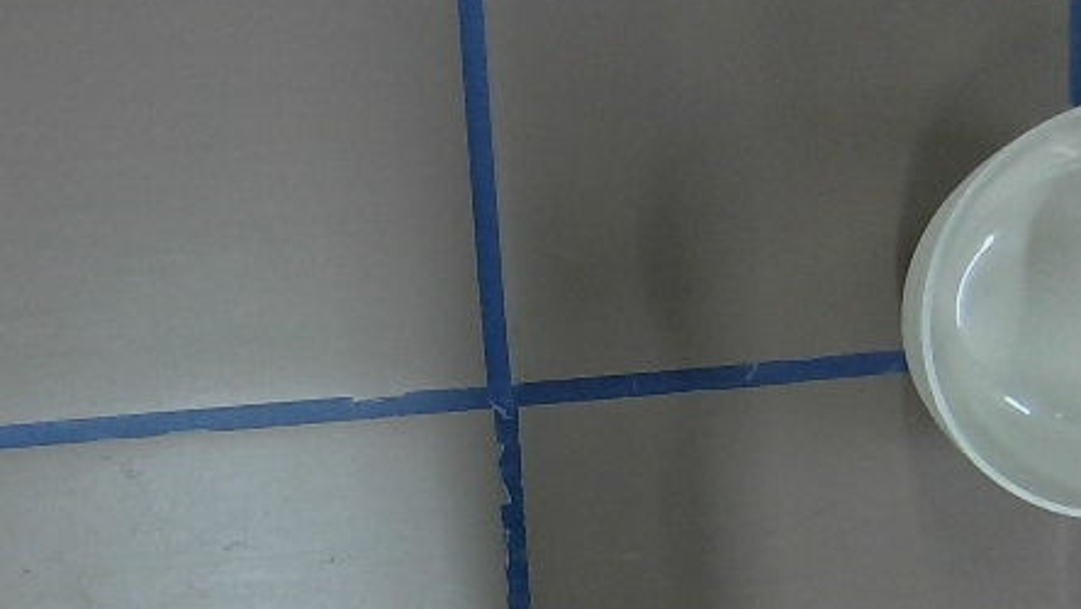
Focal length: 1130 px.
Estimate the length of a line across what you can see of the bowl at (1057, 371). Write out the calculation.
Physical size ≈ 14.2 cm
Edge pixels: (1055, 118), (1055, 510)
Size in pixels = 510 − 118 = 392 px
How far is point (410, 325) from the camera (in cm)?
46.9
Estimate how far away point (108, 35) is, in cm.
44.9
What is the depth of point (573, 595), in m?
0.489
